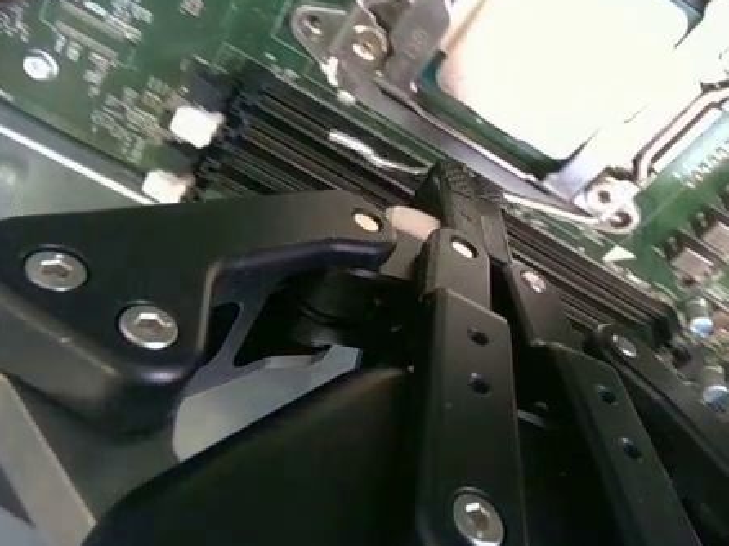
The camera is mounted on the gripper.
Give me the depth of pixel (317,136).
Answer:
0.161 m
Work out how far pixel (590,31) is from the camera's viewpoint.
Answer:
0.131 m
Let me know the depth of pixel (445,0).
Answer:
0.132 m
Which would the camera see as farther away: pixel (159,324) or pixel (597,74)?
Answer:
pixel (597,74)
So how far away from us is pixel (30,337) in this picture?
Answer:
0.068 m
How far does pixel (2,43) lie from the point of view of this shot?
Answer:
0.160 m
How far does pixel (2,43) sit from pixel (30,337)?
Answer:
0.124 m
